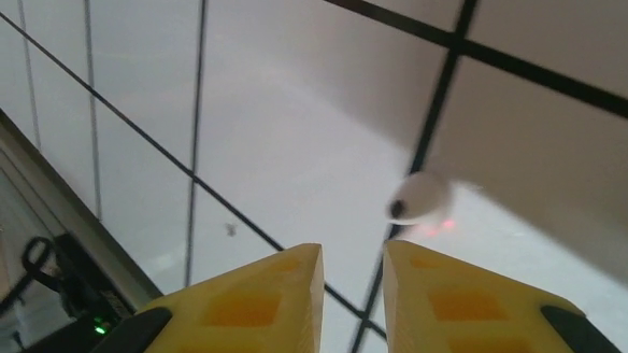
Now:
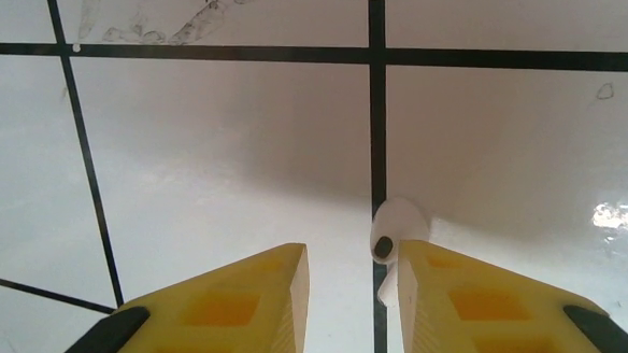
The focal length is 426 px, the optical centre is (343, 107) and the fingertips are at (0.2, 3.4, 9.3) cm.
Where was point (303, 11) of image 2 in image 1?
out of view
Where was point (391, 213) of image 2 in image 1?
[417, 184]
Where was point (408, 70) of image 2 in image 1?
[481, 67]
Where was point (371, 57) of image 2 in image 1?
[452, 43]
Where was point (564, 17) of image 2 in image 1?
out of view
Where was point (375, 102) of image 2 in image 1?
[442, 84]
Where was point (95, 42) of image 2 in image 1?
out of view
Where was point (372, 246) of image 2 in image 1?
[390, 202]
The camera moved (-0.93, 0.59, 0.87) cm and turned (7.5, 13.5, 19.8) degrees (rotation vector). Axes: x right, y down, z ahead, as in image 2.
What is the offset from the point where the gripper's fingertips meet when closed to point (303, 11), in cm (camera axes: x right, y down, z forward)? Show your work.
In image 1: out of view, so can't triangulate
Depth ≈ 10.2 cm
Right of the camera = (x − centre x) × depth / focal length = (303 − 343) × 10.2 / 426 = -1.0 cm
Down from the camera = (y − centre y) × depth / focal length = (11 − 107) × 10.2 / 426 = -2.3 cm
Offset = (right, down, depth) − fingertips = (-1.0, -2.3, 10.2) − (0.2, 3.4, 9.3) = (-1.2, -5.7, 0.9) cm
Between the fingers? no
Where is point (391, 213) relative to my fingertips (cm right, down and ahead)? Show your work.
In image 1: (417, 184)
Lens distortion: small
Corrected for the turn = (417, 184) rotated by (-7.5, -13.5, -19.8) degrees = (350, 227)
Disparity in x = 350 − 391 = -41 px
Pixels from centre = 350 − 343 = 7 px
Depth = (focal length × move right − pixels from centre × move ahead) / disparity = (426 × (-0.93) − 7 × 0.87) / (-41) = (-396.18 − 6.09) / (-41) = -402.27 / (-41) = 9.8 cm
Right of the camera = (x − centre x) × depth / focal length = (391 − 343) × 9.8 / 426 = 1.1 cm
Down from the camera = (y − centre y) × depth / focal length = (213 − 107) × 9.8 / 426 = 2.4 cm
Offset = (right, down, depth) − fingertips = (1.1, 2.4, 9.8) − (0.2, 3.4, 9.3) = (0.9, -1.0, 0.5) cm
Between the fingers? maybe
